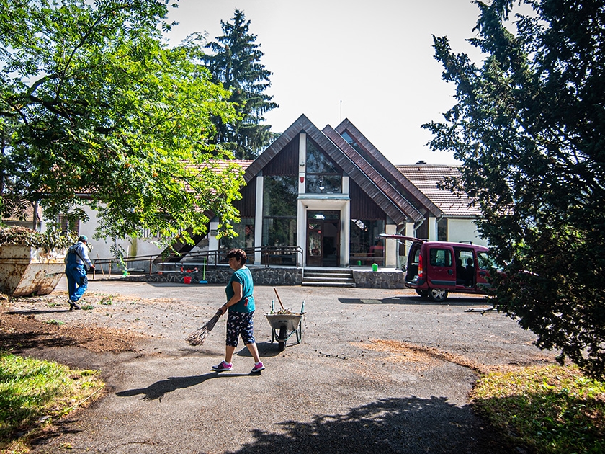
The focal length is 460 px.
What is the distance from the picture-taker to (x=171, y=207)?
24.0ft

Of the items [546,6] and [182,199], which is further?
[182,199]

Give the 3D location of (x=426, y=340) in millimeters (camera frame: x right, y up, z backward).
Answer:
(2306, -2131, -8825)

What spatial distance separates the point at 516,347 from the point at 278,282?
12208mm

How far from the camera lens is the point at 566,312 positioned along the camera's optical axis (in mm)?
4665

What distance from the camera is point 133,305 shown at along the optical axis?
11833 millimetres

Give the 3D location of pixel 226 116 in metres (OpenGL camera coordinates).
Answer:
(-1.39, 2.01, -8.34)

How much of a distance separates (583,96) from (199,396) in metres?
5.03

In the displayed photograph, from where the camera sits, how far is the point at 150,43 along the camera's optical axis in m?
6.75

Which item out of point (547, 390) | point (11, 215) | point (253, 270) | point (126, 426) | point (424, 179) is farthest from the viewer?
point (424, 179)

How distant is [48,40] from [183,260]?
1627 cm

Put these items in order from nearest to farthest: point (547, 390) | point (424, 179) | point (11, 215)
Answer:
point (547, 390) < point (11, 215) < point (424, 179)

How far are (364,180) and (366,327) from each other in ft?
41.9

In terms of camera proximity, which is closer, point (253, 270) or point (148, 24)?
point (148, 24)

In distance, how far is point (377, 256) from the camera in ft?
74.4

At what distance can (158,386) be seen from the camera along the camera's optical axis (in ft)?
17.9

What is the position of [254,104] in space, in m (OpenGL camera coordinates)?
(-3.74, 9.49, -35.57)

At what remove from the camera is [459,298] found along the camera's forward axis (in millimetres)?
16937

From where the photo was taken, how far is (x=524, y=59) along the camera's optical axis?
18.0 feet

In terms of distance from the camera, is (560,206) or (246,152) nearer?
(560,206)

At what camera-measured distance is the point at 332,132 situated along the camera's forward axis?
24636 millimetres

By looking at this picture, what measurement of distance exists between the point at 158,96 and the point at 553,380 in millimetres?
6894

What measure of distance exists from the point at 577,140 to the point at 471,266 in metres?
12.0
